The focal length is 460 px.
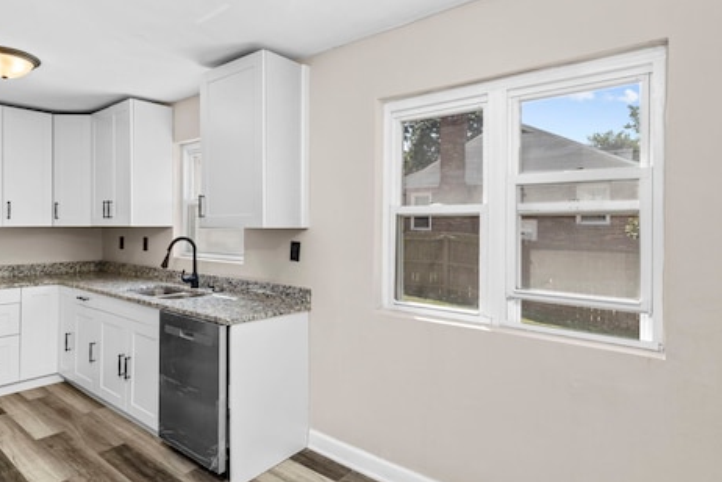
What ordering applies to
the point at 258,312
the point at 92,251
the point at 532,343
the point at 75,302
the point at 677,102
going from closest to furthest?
1. the point at 677,102
2. the point at 532,343
3. the point at 258,312
4. the point at 75,302
5. the point at 92,251

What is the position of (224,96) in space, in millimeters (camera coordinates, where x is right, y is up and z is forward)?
(-828, 870, 2686)

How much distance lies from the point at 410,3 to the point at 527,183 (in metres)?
0.97

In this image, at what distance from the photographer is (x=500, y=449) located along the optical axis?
2.11 m

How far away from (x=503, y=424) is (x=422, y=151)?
1345 millimetres

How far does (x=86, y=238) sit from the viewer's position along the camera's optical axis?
14.4 ft

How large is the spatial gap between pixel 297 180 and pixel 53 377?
9.11 ft

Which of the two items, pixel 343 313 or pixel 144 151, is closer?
pixel 343 313

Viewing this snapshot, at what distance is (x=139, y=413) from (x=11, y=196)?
2.20 m

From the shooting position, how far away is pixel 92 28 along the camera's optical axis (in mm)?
2226

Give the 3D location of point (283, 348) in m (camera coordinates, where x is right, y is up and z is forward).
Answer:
(-0.44, -0.60, 2.57)

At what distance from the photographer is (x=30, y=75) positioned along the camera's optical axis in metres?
2.88

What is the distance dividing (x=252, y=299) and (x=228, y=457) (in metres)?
0.93

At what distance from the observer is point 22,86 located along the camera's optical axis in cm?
310

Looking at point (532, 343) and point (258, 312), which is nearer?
point (532, 343)

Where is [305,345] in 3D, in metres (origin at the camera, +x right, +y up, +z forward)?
(-0.34, -0.61, 2.72)

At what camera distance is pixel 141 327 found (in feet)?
9.13

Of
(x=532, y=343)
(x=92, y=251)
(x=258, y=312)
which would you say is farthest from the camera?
(x=92, y=251)

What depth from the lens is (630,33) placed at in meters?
1.80

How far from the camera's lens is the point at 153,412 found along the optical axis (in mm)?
2728

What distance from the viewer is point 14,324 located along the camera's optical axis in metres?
3.35

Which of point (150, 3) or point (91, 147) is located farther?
point (91, 147)

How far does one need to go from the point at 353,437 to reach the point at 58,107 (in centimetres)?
356
